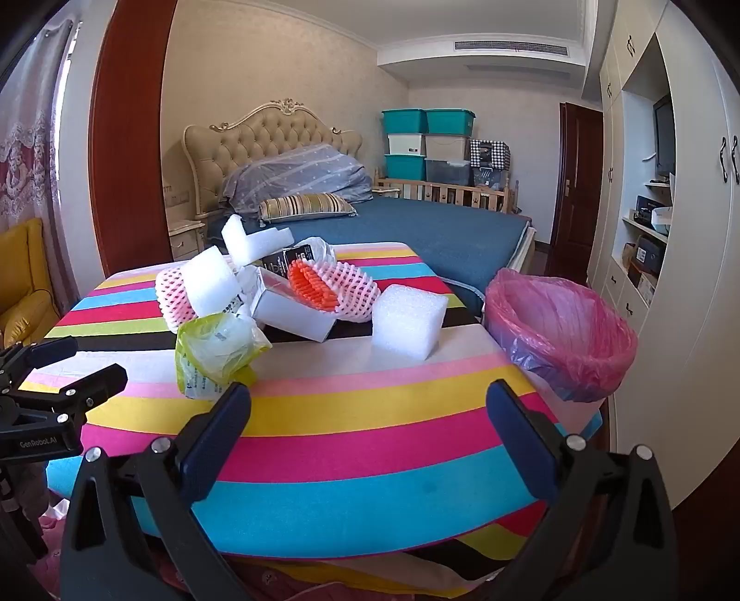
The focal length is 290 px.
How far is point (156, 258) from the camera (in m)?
0.758
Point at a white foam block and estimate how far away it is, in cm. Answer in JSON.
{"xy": [407, 315], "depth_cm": 27.9}
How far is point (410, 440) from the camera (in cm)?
20.2
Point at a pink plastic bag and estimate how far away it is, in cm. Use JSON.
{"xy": [553, 326], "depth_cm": 42.1}
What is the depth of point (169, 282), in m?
0.276
